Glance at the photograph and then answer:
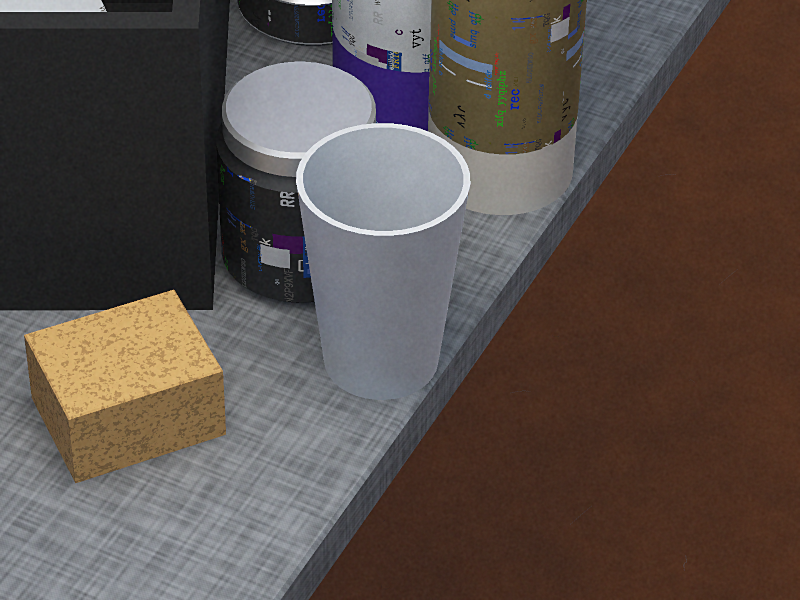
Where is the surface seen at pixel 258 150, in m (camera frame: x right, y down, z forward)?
(-0.066, -0.069, 1.155)

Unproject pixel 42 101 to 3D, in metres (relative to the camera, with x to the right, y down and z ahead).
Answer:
(-0.161, -0.090, 1.124)

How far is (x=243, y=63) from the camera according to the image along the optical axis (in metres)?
1.36

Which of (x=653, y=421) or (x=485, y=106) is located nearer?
(x=485, y=106)

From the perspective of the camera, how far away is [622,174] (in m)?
2.70

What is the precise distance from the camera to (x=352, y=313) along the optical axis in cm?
112.7

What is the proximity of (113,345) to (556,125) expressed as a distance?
258 mm

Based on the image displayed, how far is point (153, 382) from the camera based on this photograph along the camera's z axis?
3.660 feet

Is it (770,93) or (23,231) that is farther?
(770,93)

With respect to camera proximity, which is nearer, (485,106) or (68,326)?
(68,326)

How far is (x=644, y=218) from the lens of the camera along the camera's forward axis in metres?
2.65

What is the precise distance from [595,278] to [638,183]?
163 mm

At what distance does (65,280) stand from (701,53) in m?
1.76

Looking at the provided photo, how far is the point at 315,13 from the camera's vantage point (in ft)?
4.43

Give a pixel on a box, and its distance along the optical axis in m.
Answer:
[125, 385], 1.114 m

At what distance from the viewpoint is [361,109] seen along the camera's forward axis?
1.18m

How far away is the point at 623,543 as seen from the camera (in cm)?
231.0

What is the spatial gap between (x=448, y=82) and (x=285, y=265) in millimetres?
125
